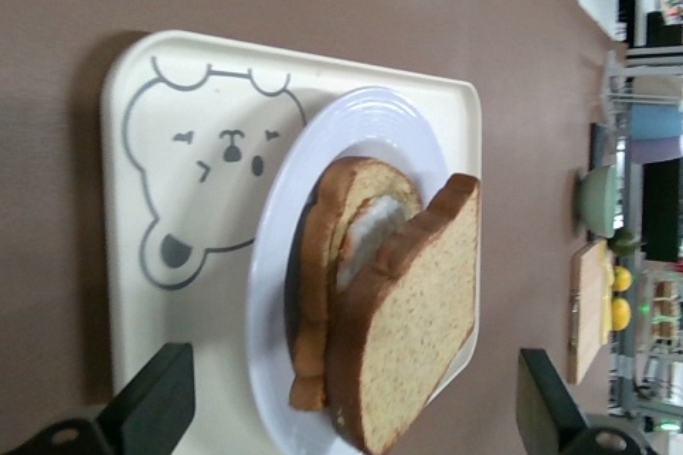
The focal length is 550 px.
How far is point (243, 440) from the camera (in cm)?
28.4
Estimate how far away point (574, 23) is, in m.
0.939
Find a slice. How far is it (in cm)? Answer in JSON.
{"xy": [404, 323], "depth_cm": 27.0}
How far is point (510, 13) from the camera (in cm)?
64.1
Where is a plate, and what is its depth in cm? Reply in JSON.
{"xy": [373, 122], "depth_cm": 32.9}
